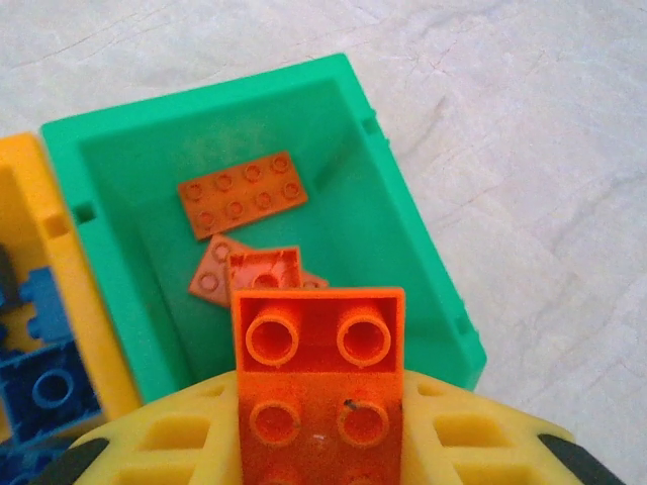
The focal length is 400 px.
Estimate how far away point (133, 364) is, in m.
0.126
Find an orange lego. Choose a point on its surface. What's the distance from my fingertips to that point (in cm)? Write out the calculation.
Where the fingertips would meet: pixel (321, 394), depth ~ 9.3 cm
Orange lego: pixel (237, 196), depth ~ 21.2 cm
Ahead = object depth - fingertip depth = 21.2 - 9.3 = 11.9 cm
Right of the fingertips ~ -4.4 cm
Down from the fingertips ~ -6.0 cm
Distance = sqrt(ahead**2 + right**2 + down**2) = sqrt(11.9**2 + (-4.4)**2 + (-6.0)**2) = 14.0 cm
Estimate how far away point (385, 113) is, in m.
0.256
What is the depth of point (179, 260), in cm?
20.6
